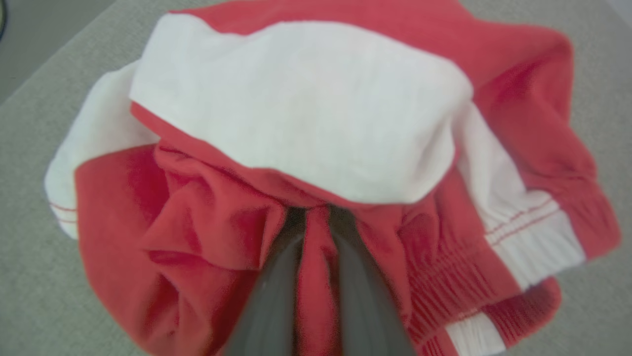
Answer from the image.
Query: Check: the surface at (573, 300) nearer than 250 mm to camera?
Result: Yes.
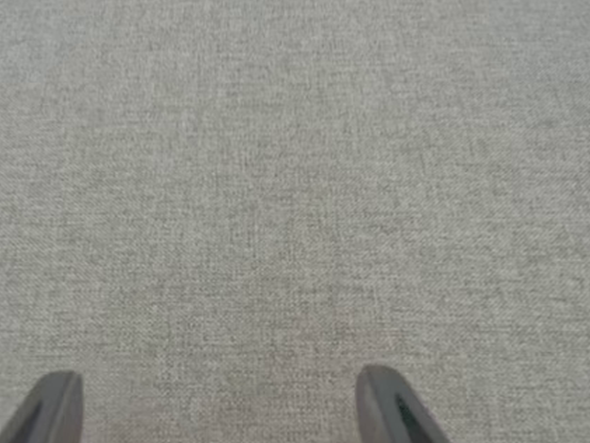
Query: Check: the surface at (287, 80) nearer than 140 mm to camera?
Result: No.
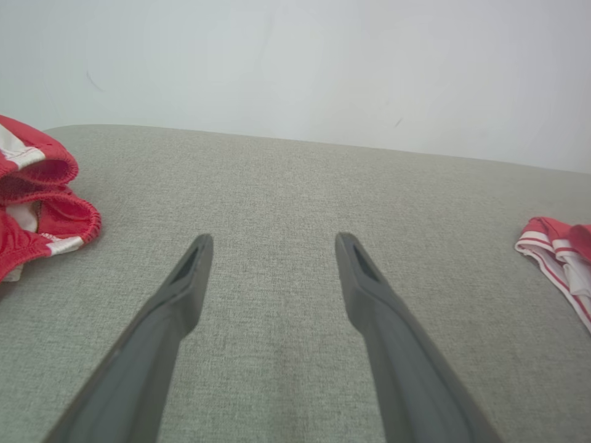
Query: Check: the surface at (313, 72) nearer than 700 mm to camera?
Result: Yes.
